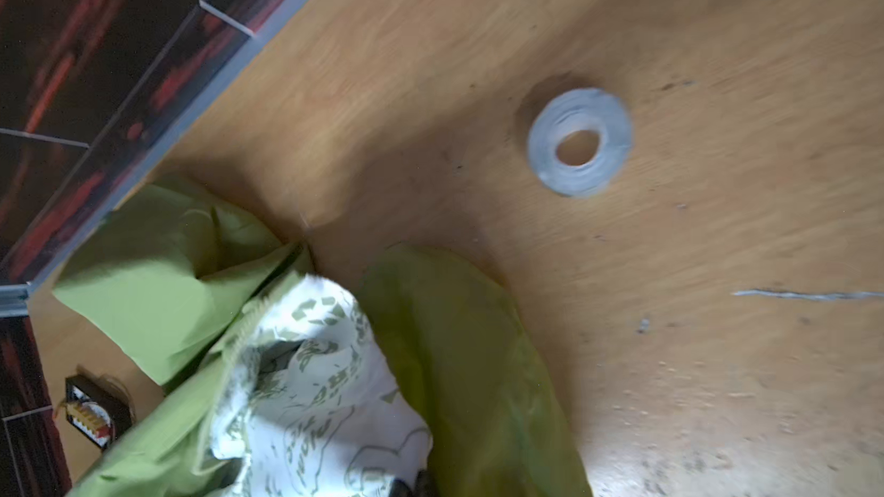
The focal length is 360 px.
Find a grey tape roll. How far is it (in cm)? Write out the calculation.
Position in the image: (587, 108)
Opposite edges: (542, 110), (617, 171)
Size in pixels = sqrt((617 - 542)^2 + (171 - 110)^2) = 97 px
Physical size ≈ 5.3 cm
Distance = focal length * physical size / size in pixels = 360 * 5.3 / 97 = 19.7 cm
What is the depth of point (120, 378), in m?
0.502
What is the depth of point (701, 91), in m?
0.198
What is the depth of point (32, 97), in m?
0.332
